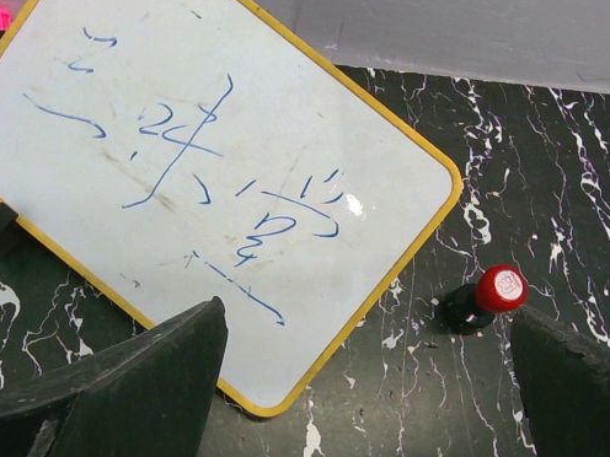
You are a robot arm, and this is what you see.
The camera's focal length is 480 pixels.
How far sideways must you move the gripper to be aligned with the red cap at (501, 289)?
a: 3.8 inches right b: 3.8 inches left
a: 3.8 inches right
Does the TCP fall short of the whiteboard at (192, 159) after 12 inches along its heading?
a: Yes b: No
b: No
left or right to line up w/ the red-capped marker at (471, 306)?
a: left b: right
b: right
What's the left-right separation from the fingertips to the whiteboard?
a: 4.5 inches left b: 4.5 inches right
a: 4.5 inches left
